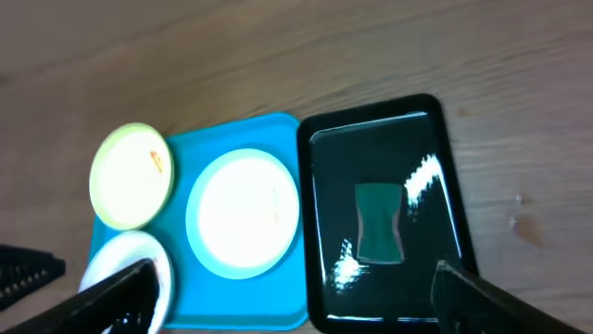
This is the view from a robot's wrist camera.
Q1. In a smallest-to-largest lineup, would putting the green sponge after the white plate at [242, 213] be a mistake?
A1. yes

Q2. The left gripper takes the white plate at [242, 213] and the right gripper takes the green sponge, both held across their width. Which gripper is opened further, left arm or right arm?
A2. left arm

